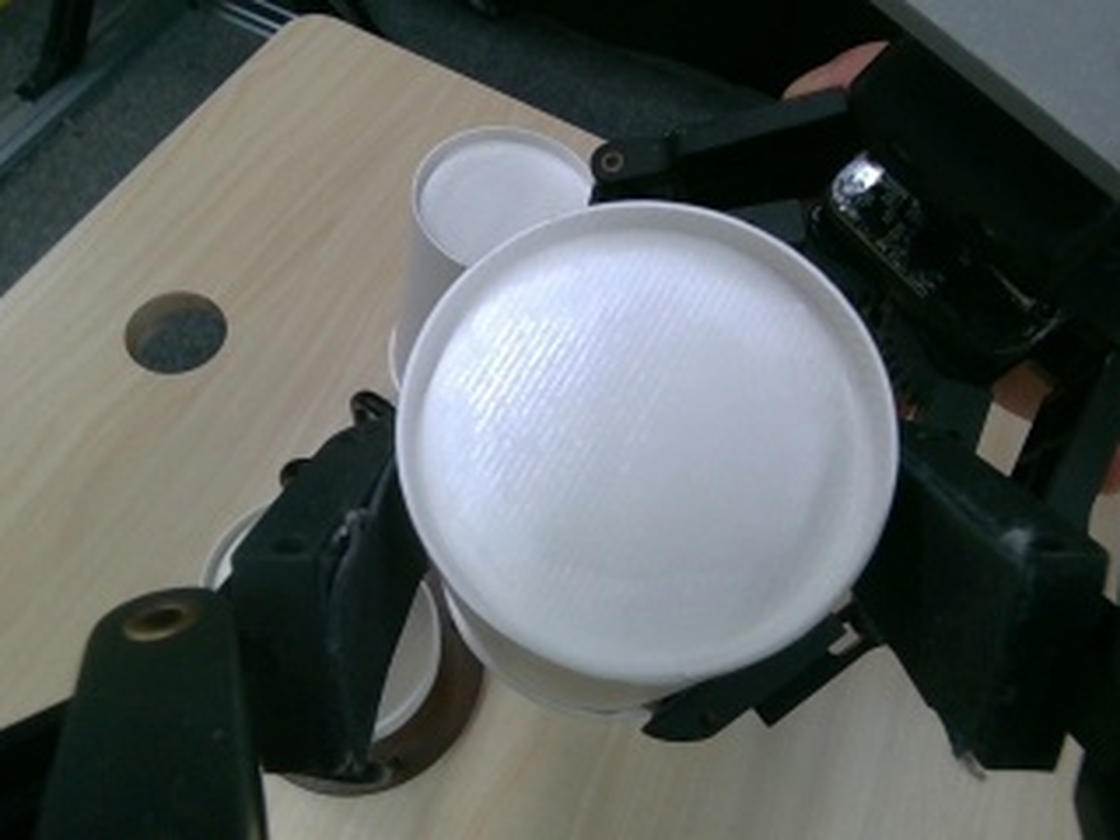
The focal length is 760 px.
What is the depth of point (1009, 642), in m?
0.07
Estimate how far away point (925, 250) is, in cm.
13.7
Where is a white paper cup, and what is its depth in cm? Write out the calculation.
Location: (645, 425)
Edge pixels: (425, 539), (872, 347)
Span in pixels = √((872 − 425)² + (539 − 347)²) = 486 px
Physical span ≈ 5.2 cm
Depth = focal length × physical span / span in pixels = 760 × 5.2 / 486 = 8.1 cm
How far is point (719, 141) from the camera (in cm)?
15.6
